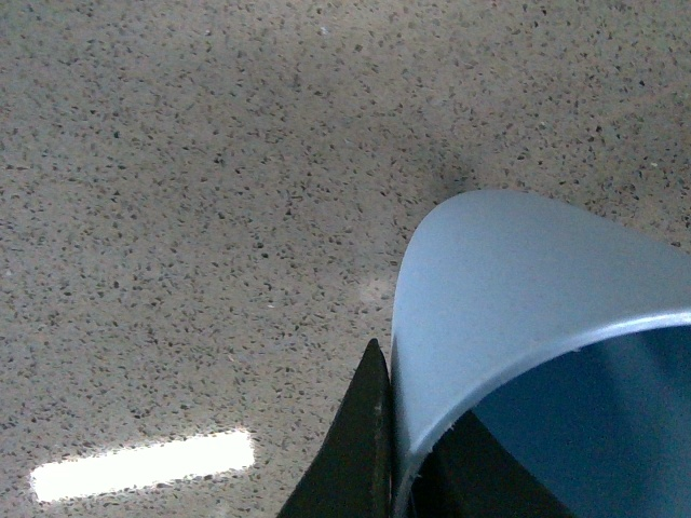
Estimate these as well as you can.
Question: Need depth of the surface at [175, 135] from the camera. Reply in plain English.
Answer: The depth is 18.9 cm.

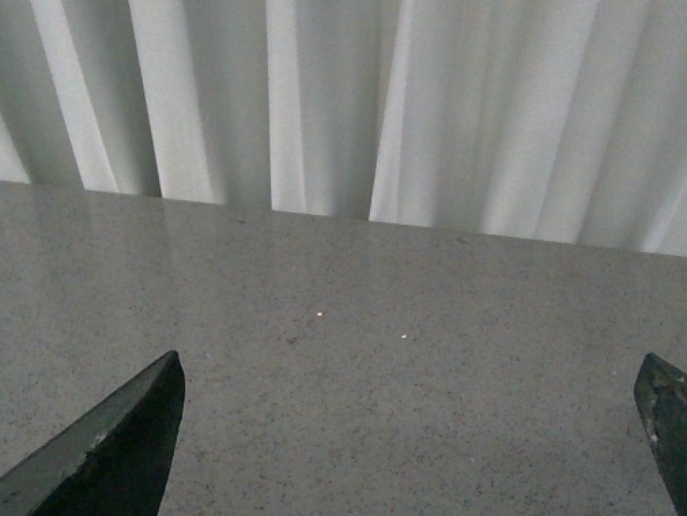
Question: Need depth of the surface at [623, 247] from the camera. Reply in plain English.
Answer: The depth is 68.2 cm.

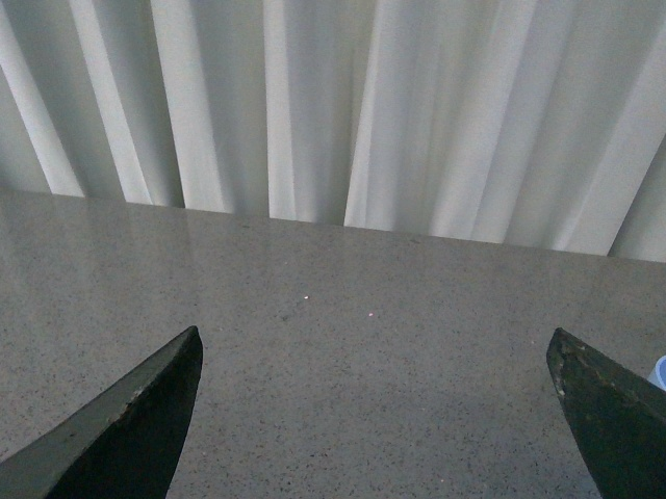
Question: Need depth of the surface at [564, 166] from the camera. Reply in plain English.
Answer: The depth is 60.7 cm.

